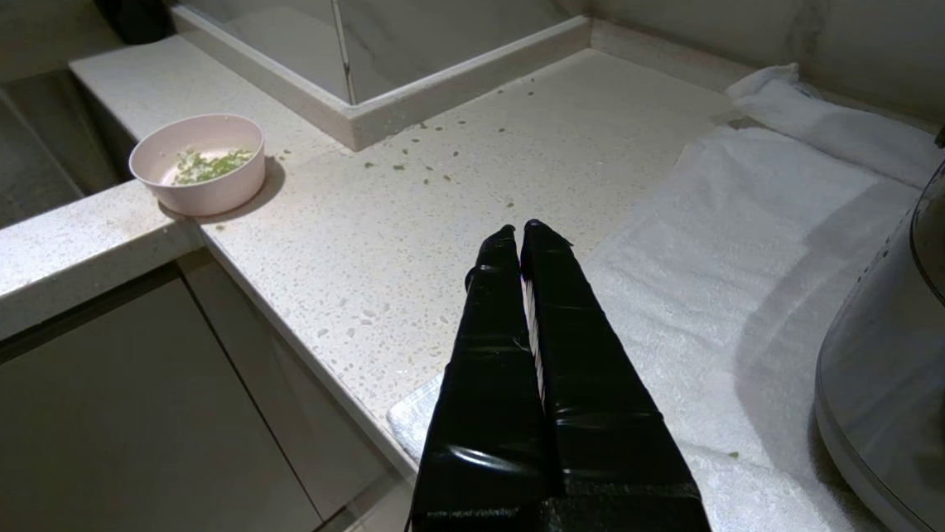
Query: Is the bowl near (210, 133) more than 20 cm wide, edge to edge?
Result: no
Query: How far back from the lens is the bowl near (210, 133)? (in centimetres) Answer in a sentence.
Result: The camera is 54.9 cm from the bowl near (210, 133).
